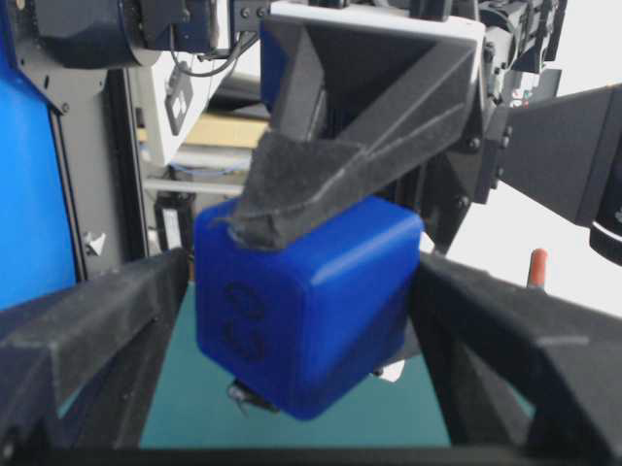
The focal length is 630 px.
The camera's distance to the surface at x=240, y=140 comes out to 255.1 cm.
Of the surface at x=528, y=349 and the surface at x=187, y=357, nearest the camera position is the surface at x=528, y=349.
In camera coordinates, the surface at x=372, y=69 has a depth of 17.9 cm.
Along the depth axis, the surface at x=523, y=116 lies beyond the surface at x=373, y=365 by 8.7 cm.
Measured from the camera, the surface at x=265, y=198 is 13.1 cm away.
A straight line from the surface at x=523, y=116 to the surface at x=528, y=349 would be 16.7 cm long.
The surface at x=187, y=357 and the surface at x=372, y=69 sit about 58.2 cm from each other.
